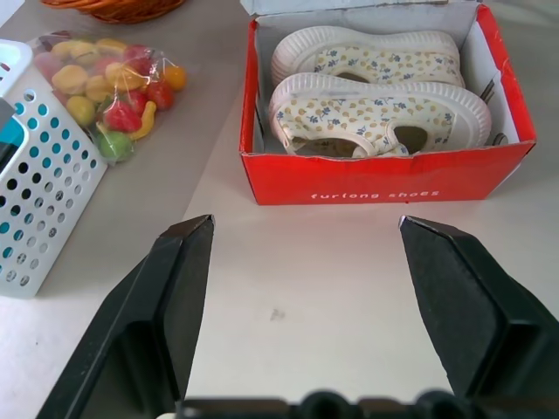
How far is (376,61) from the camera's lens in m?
0.262

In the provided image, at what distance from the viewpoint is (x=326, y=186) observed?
0.776ft

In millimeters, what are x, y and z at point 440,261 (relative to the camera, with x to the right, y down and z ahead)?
(38, 12, 81)

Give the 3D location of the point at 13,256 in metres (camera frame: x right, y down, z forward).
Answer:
(-0.175, 0.031, 0.223)

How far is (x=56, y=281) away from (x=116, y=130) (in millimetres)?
127

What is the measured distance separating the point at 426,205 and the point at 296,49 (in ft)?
0.511

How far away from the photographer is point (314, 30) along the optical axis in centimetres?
26.6

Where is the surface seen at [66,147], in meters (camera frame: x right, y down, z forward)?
(-0.154, -0.045, 0.246)

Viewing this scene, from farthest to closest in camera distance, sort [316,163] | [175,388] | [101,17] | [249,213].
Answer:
1. [101,17]
2. [249,213]
3. [316,163]
4. [175,388]

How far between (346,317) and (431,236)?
0.154 metres

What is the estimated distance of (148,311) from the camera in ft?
0.198

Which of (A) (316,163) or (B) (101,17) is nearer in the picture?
(A) (316,163)

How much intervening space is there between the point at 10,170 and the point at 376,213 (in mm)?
243

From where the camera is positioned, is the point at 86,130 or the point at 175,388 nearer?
the point at 175,388

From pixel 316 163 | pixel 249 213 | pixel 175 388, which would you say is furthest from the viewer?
pixel 249 213

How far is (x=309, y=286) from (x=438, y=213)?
11.0 cm

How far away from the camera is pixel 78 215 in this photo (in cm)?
27.3

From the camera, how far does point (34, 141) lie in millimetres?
219

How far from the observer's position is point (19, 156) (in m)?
0.212

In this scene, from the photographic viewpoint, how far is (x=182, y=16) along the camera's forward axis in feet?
1.244

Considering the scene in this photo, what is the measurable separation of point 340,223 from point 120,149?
0.626 feet

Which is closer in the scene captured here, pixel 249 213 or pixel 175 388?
pixel 175 388

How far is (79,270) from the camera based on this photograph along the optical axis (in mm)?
257
